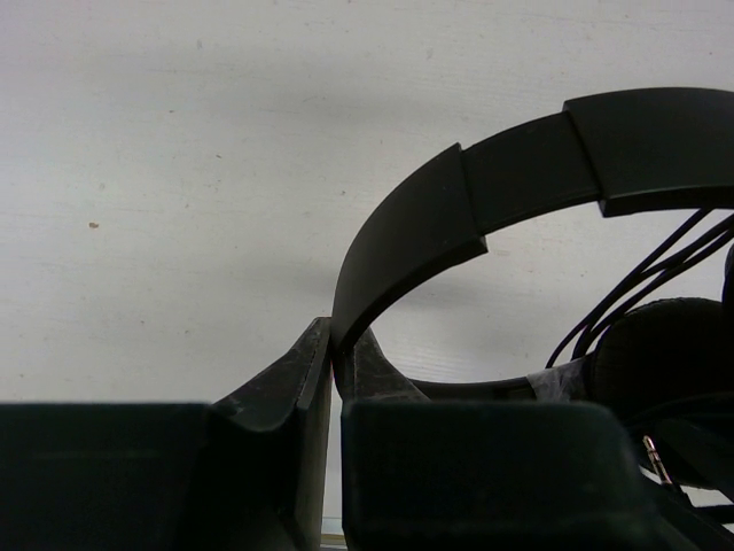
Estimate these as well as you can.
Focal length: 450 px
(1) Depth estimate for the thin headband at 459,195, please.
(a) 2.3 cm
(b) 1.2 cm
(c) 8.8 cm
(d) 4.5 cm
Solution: c
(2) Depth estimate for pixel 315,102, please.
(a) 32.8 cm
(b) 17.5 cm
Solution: a
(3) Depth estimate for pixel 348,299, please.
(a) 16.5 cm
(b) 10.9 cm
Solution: b
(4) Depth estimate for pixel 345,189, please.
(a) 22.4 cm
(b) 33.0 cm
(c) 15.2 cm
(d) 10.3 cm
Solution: b
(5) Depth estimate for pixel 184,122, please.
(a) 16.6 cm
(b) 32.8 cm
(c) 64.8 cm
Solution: b
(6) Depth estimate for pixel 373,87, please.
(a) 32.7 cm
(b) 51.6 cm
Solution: a
